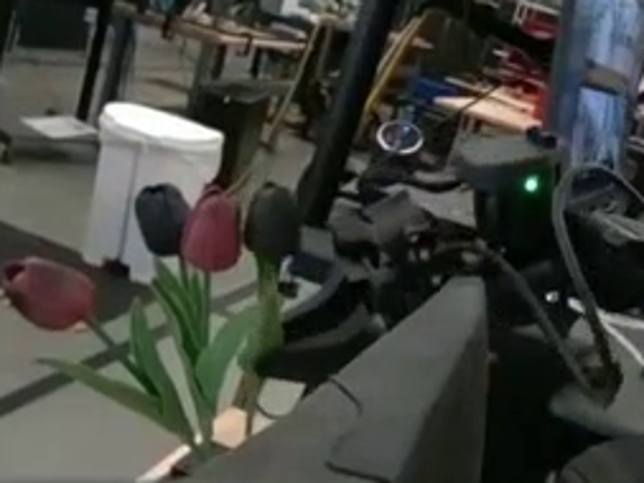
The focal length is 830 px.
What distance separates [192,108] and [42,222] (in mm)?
1104

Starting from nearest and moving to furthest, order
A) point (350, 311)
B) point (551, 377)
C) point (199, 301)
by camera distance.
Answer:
1. point (199, 301)
2. point (350, 311)
3. point (551, 377)

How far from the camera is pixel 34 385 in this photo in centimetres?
253.8

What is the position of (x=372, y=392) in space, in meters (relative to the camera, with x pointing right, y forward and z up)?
(0.005, 0.074, -0.013)

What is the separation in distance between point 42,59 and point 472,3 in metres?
4.936

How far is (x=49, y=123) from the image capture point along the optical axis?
185.24 inches

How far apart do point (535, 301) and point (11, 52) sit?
17.726 ft

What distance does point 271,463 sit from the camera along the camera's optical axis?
6.5cm

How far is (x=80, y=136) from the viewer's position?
460.2 cm

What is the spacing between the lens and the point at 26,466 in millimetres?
2197

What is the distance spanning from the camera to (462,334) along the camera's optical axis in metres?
0.086

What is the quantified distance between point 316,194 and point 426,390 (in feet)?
3.582

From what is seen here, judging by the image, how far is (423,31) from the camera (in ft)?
3.940

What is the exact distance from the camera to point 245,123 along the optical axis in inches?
177.87

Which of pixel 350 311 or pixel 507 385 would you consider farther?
pixel 507 385

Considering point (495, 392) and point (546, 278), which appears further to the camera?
point (495, 392)

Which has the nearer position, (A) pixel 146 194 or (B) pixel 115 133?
(A) pixel 146 194

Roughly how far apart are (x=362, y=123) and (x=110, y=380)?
0.701 meters

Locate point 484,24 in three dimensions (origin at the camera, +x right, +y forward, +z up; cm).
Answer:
(23.7, 117.6, 32.0)

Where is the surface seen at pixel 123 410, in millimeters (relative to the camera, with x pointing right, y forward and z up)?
(-527, 2510, -462)

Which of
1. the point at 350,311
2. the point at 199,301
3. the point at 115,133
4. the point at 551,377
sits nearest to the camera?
the point at 199,301

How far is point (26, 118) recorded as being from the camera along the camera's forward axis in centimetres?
470.7

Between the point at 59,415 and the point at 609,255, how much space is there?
2125 mm
